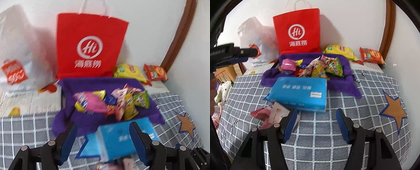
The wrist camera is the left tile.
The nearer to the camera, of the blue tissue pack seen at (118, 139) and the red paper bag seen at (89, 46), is the blue tissue pack.
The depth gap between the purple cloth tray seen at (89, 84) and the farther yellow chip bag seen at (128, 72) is 0.086 m.
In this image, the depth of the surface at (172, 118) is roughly 0.359 m.
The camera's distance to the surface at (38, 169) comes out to 0.135 m.
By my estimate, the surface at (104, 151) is 0.186 m from the camera.
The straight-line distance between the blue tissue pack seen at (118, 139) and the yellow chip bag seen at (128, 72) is 0.339 m.
